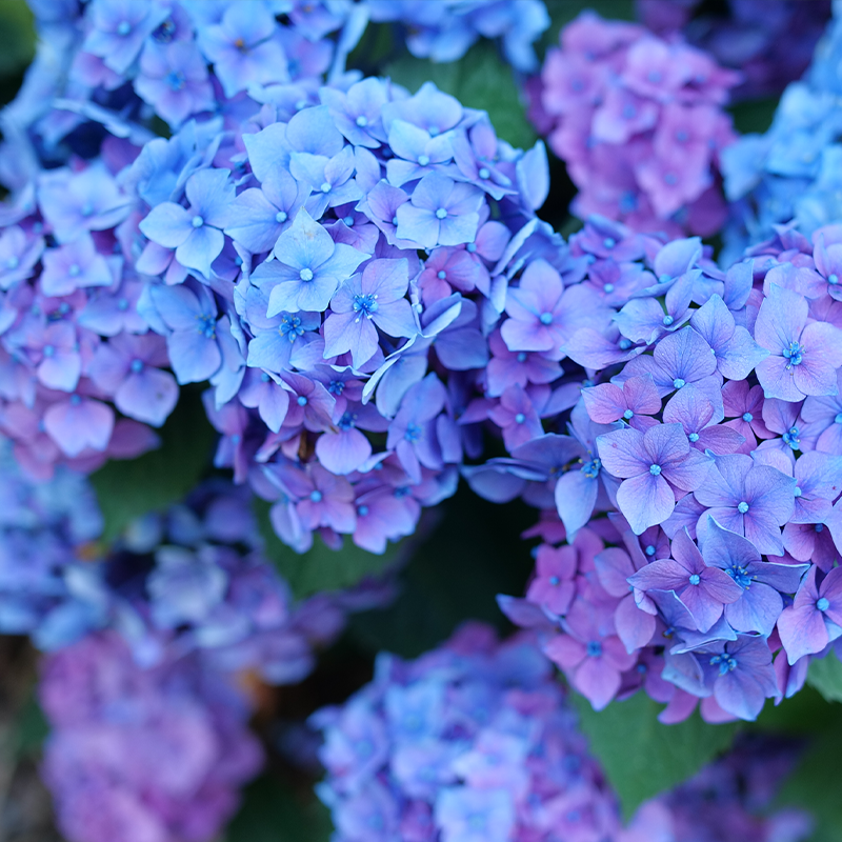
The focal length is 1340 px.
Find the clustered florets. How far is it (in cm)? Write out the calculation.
Location: (637, 124)
Edge pixels: (569, 25), (710, 234)
Size in the image = sqrt((710 - 569)**2 + (234 - 25)**2) = 252 px
Physical size ~ 11.4 cm
Distance from the camera = focal length * physical size / size in the image = 1340 * 11.4 / 252 = 60.6 cm
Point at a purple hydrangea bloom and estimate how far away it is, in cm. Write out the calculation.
Location: (652, 470)
Edge pixels: (646, 430), (659, 522)
Size in the image = sqrt((659 - 646)**2 + (522 - 430)**2) = 93 px
Physical size ~ 3.2 cm
Distance from the camera = focal length * physical size / size in the image = 1340 * 3.2 / 93 = 46.1 cm
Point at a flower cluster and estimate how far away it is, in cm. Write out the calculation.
Location: (339, 293)
Edge pixels: (322, 537), (356, 82)
Size in the image = sqrt((356 - 322)**2 + (537 - 82)**2) = 456 px
Physical size ~ 16.7 cm
Distance from the camera = focal length * physical size / size in the image = 1340 * 16.7 / 456 = 49.1 cm
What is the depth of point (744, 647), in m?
0.467
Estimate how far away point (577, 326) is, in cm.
50.1
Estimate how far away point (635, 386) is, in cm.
46.5
